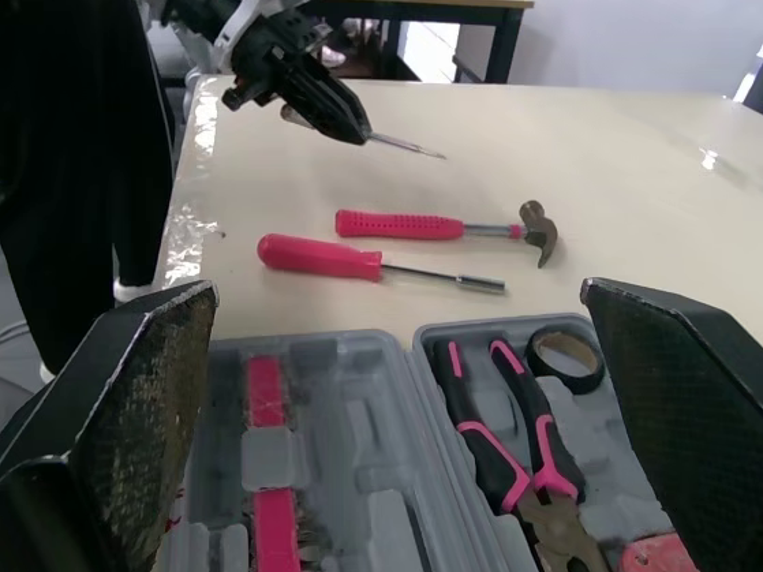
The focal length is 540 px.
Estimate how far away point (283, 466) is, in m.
0.23
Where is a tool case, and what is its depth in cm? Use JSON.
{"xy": [374, 462], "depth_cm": 24.7}
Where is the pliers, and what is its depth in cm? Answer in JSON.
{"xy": [572, 564], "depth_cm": 21.2}
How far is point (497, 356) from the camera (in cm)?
30.3
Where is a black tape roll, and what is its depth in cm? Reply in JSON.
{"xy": [565, 340], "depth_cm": 31.9}
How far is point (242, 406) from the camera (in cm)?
26.0
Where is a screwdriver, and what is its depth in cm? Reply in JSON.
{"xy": [281, 251], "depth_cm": 37.2}
